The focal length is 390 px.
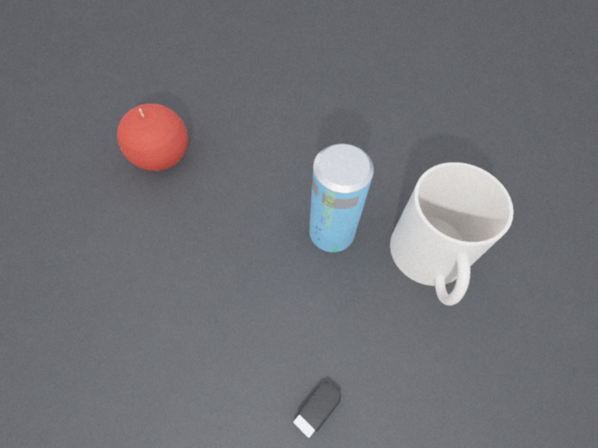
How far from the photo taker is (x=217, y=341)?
399 millimetres

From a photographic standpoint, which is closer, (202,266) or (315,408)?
(315,408)

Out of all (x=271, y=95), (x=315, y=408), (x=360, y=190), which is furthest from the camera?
(x=271, y=95)

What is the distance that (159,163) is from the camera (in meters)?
0.460

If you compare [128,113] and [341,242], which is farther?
[128,113]

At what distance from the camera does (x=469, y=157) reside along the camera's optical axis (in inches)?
20.13

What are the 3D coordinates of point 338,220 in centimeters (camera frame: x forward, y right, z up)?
(37.5, 3.8, 0.3)

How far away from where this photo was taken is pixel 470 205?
413 millimetres

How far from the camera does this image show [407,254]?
0.403 metres

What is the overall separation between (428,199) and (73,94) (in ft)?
1.682

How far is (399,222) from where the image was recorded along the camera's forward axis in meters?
0.415

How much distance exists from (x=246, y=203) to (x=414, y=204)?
20.8 centimetres

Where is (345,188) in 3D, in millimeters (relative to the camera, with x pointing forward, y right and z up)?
(330, 40, 30)

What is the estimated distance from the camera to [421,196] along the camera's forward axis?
416mm

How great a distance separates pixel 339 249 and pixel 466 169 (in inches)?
6.10

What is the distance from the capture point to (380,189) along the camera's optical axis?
19.19 inches

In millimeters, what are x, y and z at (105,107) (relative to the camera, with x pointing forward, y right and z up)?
(549, -273, 164)

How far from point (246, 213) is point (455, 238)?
9.77 inches

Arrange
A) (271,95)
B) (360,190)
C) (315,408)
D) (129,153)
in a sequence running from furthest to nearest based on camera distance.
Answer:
(271,95) > (129,153) > (315,408) > (360,190)

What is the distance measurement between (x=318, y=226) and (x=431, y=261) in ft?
0.383

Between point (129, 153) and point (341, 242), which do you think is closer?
point (341, 242)

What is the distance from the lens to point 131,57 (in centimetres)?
59.8

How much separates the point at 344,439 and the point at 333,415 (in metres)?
0.022
